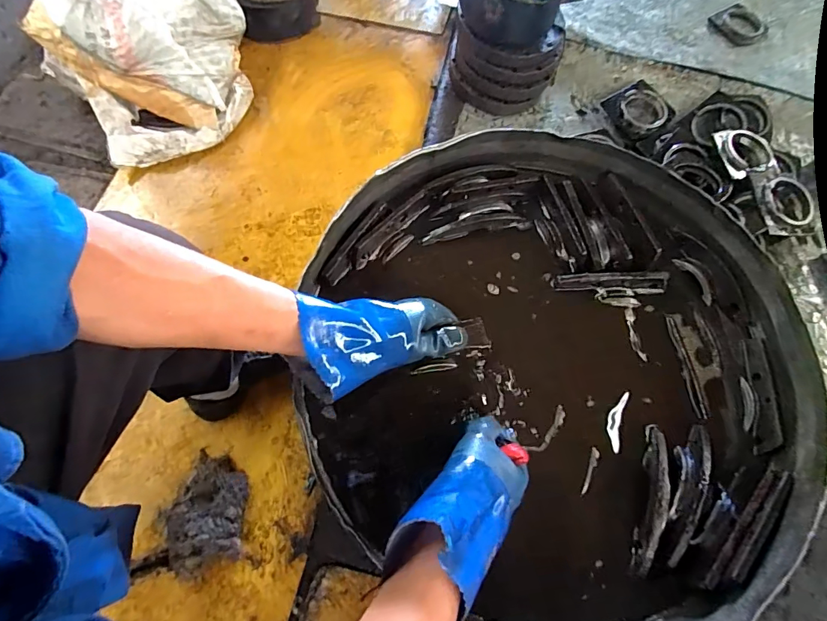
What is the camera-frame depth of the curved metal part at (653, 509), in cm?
46.9
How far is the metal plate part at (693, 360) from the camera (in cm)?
53.8
